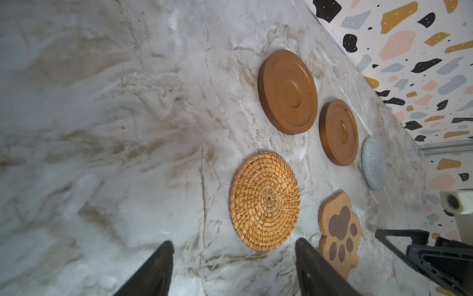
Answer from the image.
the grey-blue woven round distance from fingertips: 39.3 centimetres
